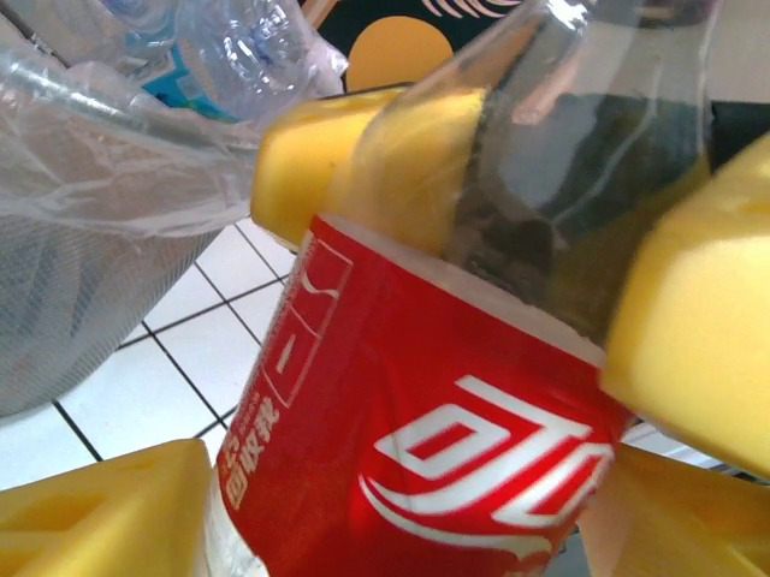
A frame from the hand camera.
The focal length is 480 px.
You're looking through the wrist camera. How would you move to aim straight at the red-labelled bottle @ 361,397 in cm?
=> 0.4 cm left, 3.3 cm up.
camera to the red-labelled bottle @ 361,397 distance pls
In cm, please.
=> 6.1 cm.
